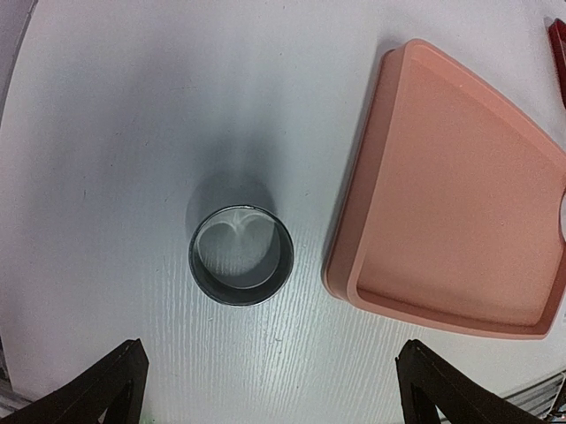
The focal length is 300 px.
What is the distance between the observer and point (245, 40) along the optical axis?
22.3 centimetres

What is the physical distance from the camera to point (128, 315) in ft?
0.725

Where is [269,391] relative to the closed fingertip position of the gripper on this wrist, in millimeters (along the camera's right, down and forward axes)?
(-6, 118, 147)

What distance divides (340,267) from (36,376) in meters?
0.325

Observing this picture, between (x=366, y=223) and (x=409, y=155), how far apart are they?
0.248 ft

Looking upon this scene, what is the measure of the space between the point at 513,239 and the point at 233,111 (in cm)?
31.1

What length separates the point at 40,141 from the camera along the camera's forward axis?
203 mm

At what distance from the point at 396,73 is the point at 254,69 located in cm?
11.5

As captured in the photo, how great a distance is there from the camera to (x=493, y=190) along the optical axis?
24.6 centimetres

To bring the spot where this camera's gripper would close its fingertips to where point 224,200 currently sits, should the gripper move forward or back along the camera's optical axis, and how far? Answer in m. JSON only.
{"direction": "forward", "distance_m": 0.133}

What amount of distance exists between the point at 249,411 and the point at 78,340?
0.173 m

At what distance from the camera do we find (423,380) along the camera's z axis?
0.075 meters

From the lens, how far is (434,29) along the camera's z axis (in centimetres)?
24.6

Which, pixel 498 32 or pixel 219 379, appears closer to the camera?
pixel 219 379

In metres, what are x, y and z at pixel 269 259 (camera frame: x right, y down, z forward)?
(-0.005, 0.041, 0.232)

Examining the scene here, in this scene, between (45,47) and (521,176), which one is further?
(521,176)

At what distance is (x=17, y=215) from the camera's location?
0.665ft

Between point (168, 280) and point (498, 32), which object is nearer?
point (168, 280)

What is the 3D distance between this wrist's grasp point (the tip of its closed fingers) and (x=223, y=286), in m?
0.138

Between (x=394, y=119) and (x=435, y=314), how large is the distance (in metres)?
0.174

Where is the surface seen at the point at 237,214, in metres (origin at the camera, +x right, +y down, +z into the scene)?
(-0.029, 0.006, 0.227)

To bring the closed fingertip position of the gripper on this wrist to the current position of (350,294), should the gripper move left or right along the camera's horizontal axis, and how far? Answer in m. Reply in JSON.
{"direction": "right", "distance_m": 0.053}

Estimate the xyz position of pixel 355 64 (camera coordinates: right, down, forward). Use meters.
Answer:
(0.069, -0.124, 0.236)

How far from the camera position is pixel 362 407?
256 millimetres

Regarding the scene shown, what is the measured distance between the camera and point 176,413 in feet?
0.756
